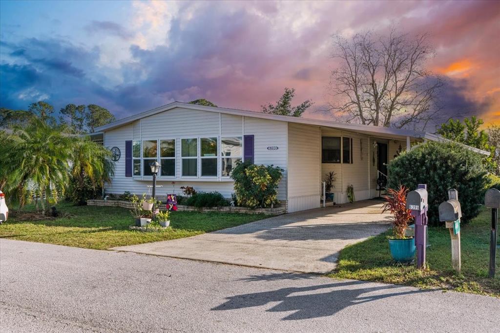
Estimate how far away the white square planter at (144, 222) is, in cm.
1014.1
